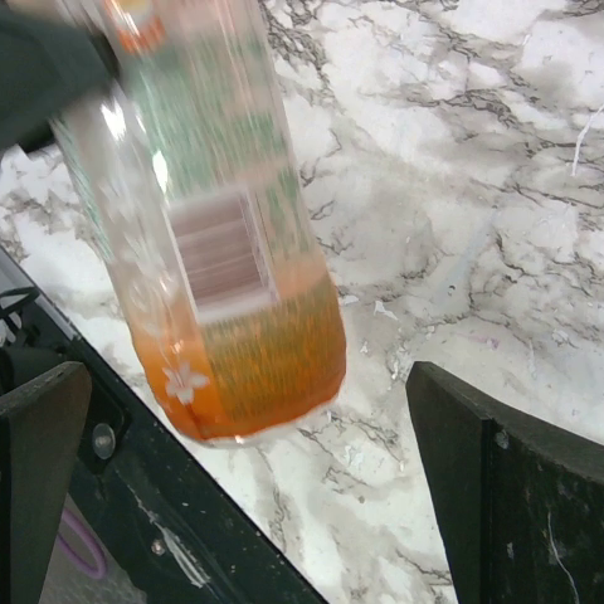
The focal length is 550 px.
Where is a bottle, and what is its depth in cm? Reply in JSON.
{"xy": [174, 145], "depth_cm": 13.8}
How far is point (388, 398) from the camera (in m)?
0.329
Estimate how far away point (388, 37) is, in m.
0.343
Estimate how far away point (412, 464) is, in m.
0.318
